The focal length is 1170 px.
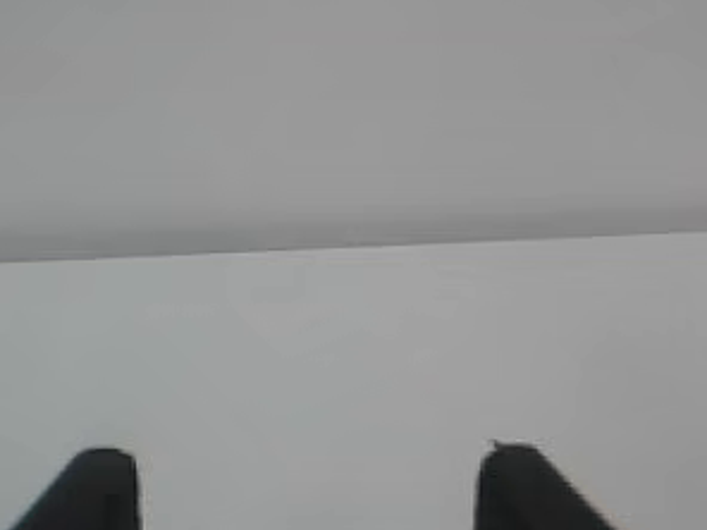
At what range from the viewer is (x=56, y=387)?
1.721 feet

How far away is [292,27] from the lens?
51.6 centimetres

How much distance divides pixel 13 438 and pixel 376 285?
0.201 metres

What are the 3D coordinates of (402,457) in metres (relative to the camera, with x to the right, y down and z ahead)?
(0.021, 0.083, 0.515)

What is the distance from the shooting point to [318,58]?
531 mm

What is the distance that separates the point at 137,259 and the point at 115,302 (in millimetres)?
34

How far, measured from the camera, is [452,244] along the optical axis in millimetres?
637

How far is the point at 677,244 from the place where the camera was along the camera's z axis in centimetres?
65.8

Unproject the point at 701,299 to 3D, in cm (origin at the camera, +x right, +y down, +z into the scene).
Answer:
(17.9, 1.8, 62.2)

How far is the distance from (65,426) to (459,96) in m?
0.238

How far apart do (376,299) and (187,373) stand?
4.29 inches

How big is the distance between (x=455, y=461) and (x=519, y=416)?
4.4 centimetres

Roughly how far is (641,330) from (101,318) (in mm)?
267

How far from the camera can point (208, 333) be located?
1.851 feet

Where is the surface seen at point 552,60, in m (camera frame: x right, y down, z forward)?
(0.093, -0.096, 0.554)

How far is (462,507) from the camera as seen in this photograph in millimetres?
496

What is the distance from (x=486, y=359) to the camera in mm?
570

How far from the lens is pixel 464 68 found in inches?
21.61
